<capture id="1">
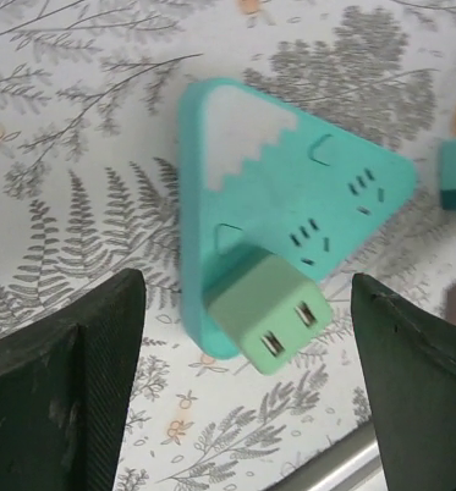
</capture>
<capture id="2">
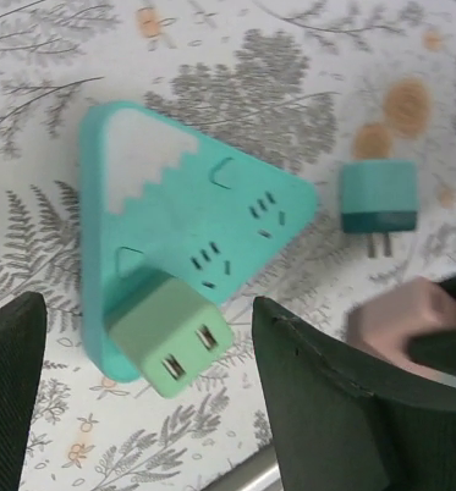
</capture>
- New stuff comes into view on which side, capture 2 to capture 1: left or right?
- left
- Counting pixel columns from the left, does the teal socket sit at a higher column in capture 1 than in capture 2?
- yes
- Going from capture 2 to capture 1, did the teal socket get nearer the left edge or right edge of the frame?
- right edge
